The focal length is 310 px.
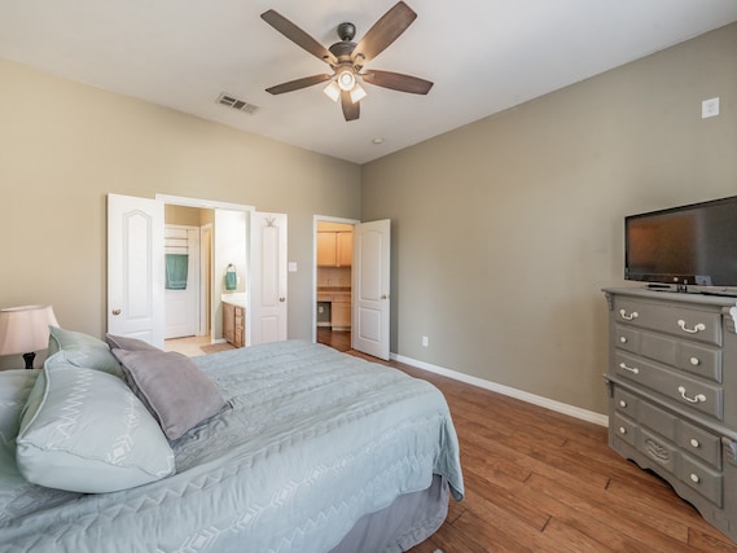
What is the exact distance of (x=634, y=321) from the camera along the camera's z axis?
219 cm

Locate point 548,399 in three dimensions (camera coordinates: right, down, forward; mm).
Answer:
(1720, 1187, 3104)

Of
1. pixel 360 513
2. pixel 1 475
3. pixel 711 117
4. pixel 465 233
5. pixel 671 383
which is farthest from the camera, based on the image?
pixel 465 233

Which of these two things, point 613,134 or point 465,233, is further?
point 465,233

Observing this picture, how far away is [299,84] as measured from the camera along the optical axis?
7.61ft

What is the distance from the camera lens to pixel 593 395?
2825mm

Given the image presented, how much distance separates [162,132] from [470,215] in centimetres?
347

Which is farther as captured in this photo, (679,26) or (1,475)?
(679,26)

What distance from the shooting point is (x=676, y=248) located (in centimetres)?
208

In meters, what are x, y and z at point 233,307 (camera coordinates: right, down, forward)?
(-2.22, 0.50, 4.96)

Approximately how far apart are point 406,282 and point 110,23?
3.76m

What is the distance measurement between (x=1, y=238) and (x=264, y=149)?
2.62 metres

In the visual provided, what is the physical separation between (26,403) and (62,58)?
115 inches

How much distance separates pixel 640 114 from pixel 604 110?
26 cm

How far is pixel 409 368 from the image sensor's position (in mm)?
4238

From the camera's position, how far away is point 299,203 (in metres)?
4.30

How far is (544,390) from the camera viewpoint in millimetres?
3132

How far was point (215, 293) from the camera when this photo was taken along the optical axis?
17.6ft

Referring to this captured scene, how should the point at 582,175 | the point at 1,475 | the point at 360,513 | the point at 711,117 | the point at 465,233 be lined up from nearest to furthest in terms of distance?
1. the point at 1,475
2. the point at 360,513
3. the point at 711,117
4. the point at 582,175
5. the point at 465,233

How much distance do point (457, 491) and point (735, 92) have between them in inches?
123

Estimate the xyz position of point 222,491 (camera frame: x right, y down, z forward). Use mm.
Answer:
(-439, 638, 903)

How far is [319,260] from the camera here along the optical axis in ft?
21.8
